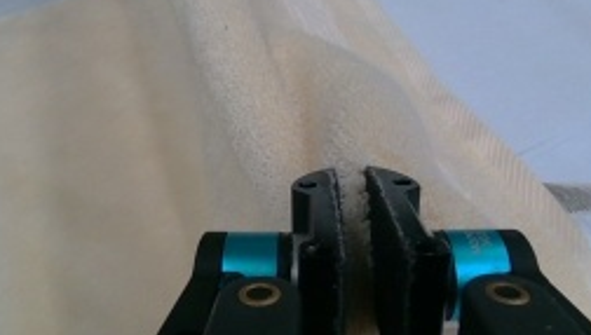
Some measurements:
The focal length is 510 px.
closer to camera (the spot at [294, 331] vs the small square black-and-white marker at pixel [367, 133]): not visible
depth at the spot at [233, 233]: 0.088 m
towel position in the image: [38, 181]
